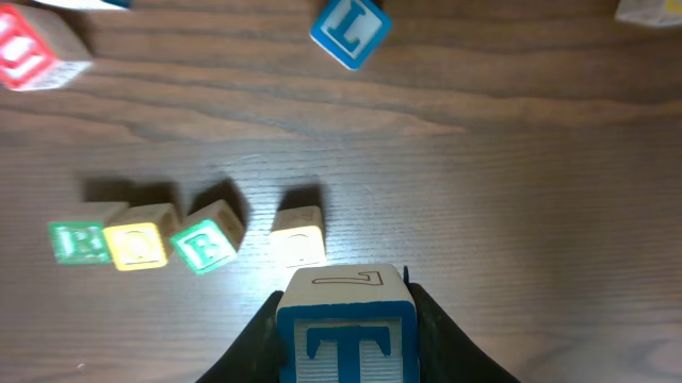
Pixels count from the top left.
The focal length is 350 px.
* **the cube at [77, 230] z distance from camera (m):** 0.198
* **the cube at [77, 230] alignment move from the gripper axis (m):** left by 0.151, down by 0.033
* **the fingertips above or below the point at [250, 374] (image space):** above
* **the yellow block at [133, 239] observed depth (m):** 0.202
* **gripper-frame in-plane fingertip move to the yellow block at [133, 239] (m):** left by 0.120, down by 0.039
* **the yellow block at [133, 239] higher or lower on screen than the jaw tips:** higher
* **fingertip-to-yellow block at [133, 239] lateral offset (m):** left by 0.120
